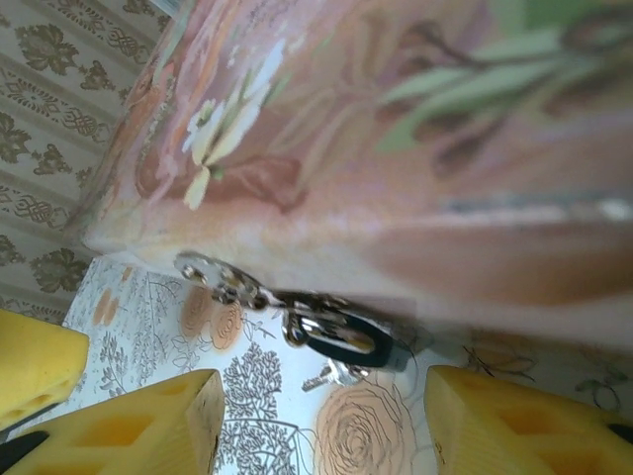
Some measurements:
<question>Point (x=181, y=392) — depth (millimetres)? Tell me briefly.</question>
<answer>Measured from the camera, point (x=181, y=392) is 77 millimetres away.</answer>
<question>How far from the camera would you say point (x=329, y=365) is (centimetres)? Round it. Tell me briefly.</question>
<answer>Point (x=329, y=365) sits 14 centimetres from the camera.</answer>
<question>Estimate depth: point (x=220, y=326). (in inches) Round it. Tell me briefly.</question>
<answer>From the lens, point (x=220, y=326) is about 8 inches away.</answer>
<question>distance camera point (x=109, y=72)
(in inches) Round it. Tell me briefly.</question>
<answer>In this image, the depth of point (x=109, y=72) is roughly 23 inches.</answer>
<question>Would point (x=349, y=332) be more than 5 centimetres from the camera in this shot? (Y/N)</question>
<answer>Y</answer>
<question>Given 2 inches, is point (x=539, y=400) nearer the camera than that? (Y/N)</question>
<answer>N</answer>
